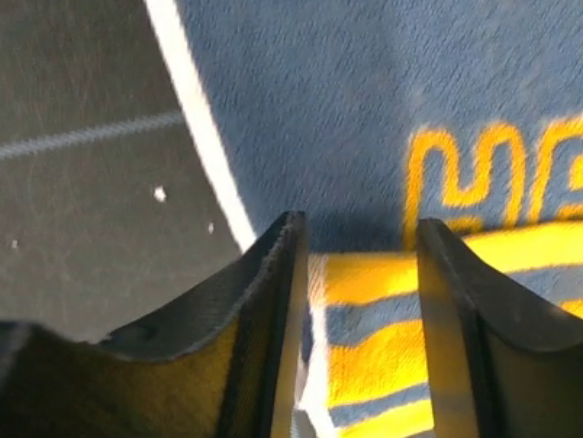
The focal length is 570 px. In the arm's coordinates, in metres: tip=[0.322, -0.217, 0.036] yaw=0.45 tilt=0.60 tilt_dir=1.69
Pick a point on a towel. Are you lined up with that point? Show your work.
Towel: at (532, 26)
Where the gripper would land if lowered vertically: (353, 213)
Error right in the image ≈ 0.050 m
Error up in the image ≈ 0.050 m
Image right, in the arm's axes = (cos(yaw), sin(yaw)) = (cos(0.45), sin(0.45)) = (0.900, 0.435)
Image up, in the arm's axes = (-sin(yaw), cos(yaw)) = (-0.435, 0.900)
Move = error right * image right + error up * image up = 0.050 * (0.900, 0.435) + 0.050 * (-0.435, 0.900) = (0.023, 0.067) m
Target = tip + move = (0.322, -0.217) + (0.023, 0.067) = (0.345, -0.150) m
Distance to move = sqrt(0.023^2 + 0.067^2) = 0.071 m
Lined up (within 0.02 m)? 0.071 >= 0.02, so no
